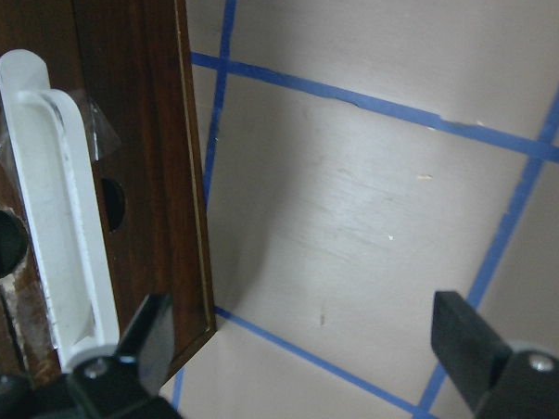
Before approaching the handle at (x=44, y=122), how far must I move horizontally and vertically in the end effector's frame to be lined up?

13.9cm left, then 6.0cm up

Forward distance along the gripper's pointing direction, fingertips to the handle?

9.3cm

